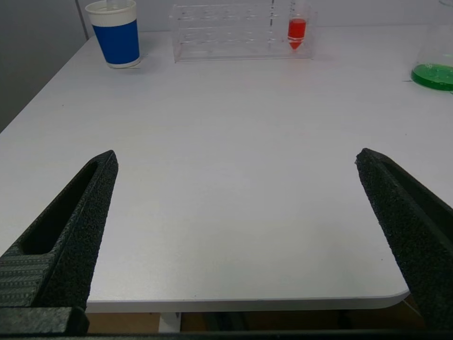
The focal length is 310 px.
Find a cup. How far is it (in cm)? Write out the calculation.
Location: (113, 22)
Opposite edges: (96, 35), (137, 32)
Apparent span = √((137 - 96)² + (35 - 32)²) = 41 px
Physical span ≈ 6.7 cm
Distance from the camera = focal length × physical span / apparent span = 310 × 6.7 / 41 = 50.7 cm
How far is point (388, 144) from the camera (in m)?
0.342
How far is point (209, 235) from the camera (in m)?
0.260
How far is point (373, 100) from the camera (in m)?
0.417
